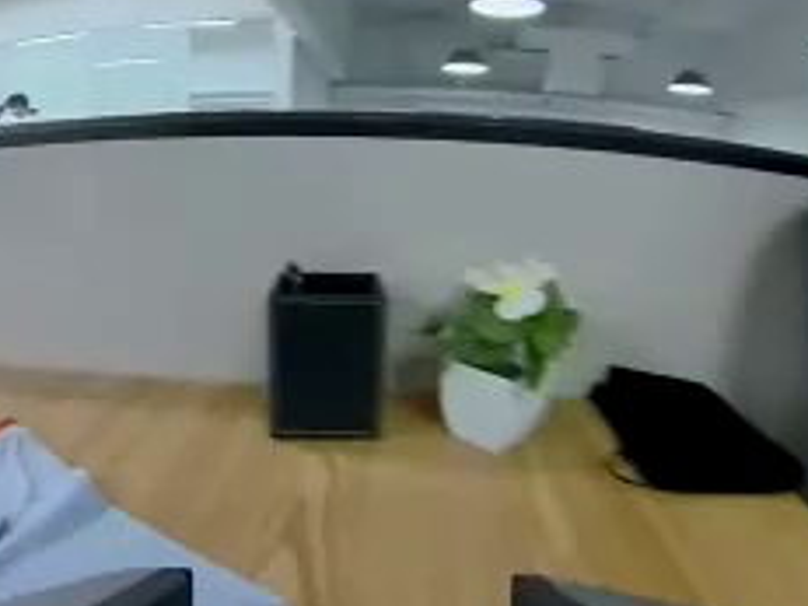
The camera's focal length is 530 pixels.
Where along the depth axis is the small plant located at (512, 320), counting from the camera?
about 33.8 centimeters

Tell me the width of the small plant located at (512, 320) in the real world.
about 8.0 centimeters

